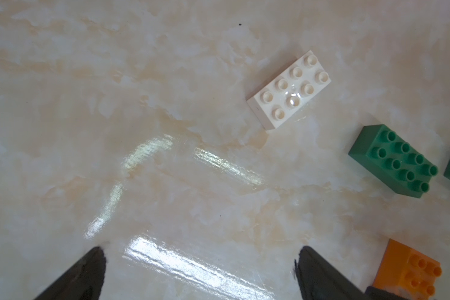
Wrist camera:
Determine the left-right offset of the green brick at pixel <387, 156> from the fingertips. Answer in cm. right 16.1
Tell me how the hand must move, in its own frame, to be at the white lego brick at pixel <300, 81>. Answer in cm. right 8.1, up 5.2, forward 11.0
What's the camera depth reading for the green brick at pixel <387, 156> (cm)? 17.8
